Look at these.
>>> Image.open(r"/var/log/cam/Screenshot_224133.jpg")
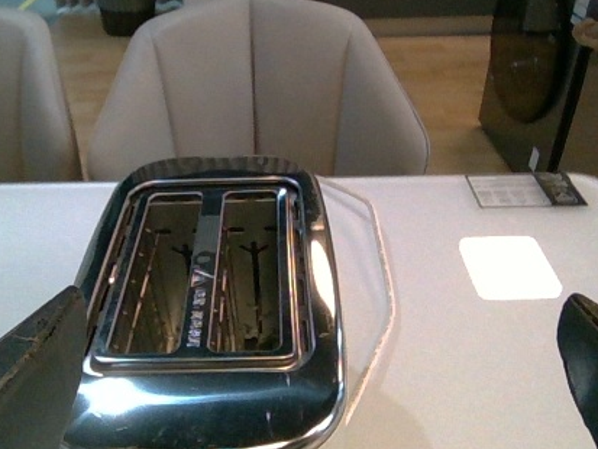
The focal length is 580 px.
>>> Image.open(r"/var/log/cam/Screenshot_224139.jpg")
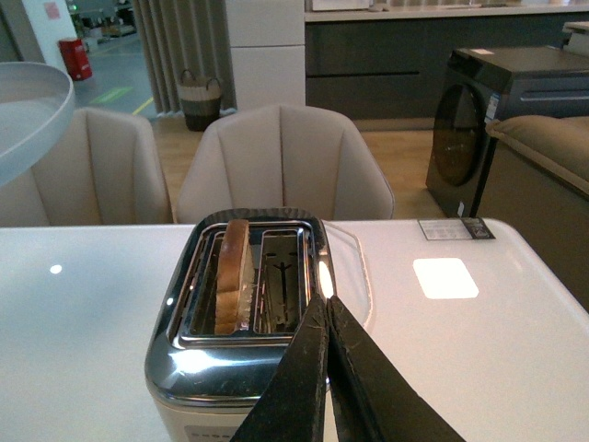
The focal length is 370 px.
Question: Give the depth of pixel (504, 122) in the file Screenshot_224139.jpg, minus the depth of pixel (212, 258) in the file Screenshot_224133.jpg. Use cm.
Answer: 116.1 cm

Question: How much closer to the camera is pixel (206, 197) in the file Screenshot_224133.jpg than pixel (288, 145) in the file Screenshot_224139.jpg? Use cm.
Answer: 51.0 cm

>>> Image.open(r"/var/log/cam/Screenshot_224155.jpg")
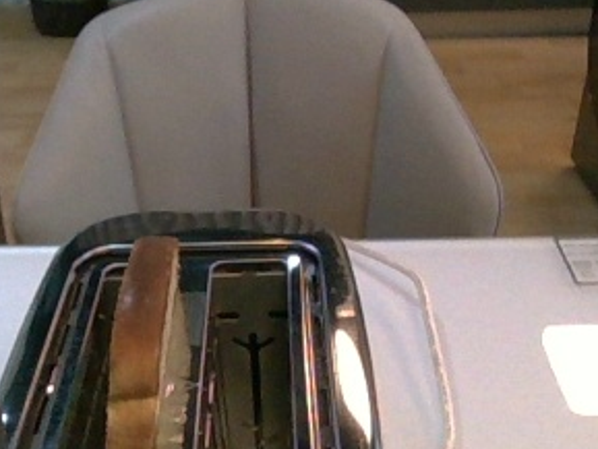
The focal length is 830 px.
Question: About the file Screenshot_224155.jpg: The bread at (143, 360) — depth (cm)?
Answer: Roughly 30.4 cm

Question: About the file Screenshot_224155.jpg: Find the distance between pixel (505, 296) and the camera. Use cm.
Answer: Roughly 70.1 cm

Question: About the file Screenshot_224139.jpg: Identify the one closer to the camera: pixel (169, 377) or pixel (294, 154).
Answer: Pixel (169, 377)

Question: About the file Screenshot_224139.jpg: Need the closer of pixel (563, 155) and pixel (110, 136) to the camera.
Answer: Pixel (110, 136)

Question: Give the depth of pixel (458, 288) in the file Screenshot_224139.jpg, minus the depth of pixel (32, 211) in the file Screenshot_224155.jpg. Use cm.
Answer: -21.4 cm

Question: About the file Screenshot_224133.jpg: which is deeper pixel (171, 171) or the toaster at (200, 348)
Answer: Pixel (171, 171)

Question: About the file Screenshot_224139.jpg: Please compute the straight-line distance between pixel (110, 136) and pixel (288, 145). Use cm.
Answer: Roughly 45.0 cm

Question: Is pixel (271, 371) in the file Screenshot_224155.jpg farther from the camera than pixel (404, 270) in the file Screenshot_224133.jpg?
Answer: No

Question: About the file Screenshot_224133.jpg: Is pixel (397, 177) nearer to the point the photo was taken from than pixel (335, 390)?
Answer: No

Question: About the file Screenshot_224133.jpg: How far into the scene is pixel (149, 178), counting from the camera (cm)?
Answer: Roughly 42.0 cm

